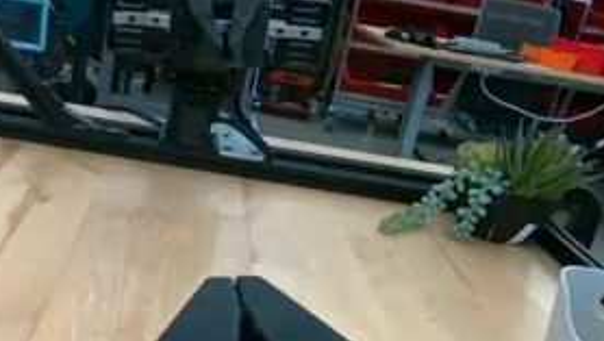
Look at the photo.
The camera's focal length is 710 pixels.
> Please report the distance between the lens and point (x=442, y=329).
Maybe 532 millimeters.
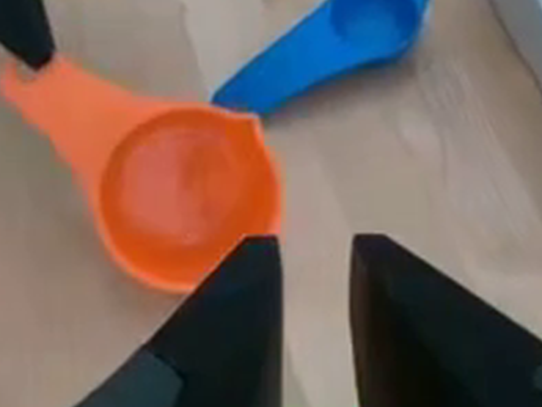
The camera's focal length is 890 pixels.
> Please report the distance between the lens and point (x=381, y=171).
Maybe 468 millimeters.
